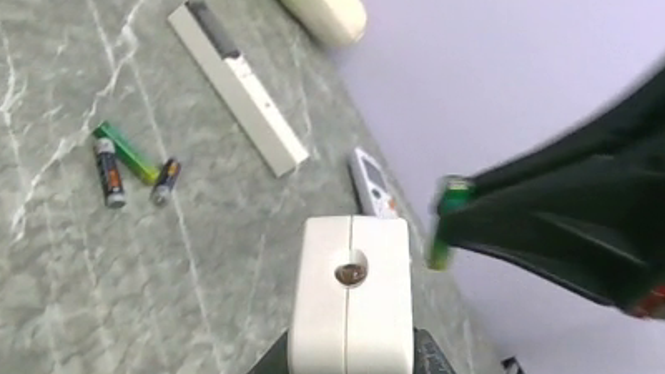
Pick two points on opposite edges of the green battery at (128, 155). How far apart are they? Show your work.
Actual size ~ 4.5 cm
Endpoints: (98, 126), (155, 181)
Size in pixels = sqrt((155 - 98)**2 + (181 - 126)**2) = 79 px
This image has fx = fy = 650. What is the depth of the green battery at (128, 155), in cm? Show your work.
Distance = focal length * actual size / size in pixels = 650 * 4.5 / 79 = 37.0 cm
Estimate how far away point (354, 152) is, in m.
0.681
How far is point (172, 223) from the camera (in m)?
0.402
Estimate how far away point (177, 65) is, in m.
0.494
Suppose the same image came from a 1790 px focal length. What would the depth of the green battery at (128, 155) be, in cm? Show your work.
Distance = focal length * actual size / size in pixels = 1790 * 4.5 / 79 = 102.0 cm
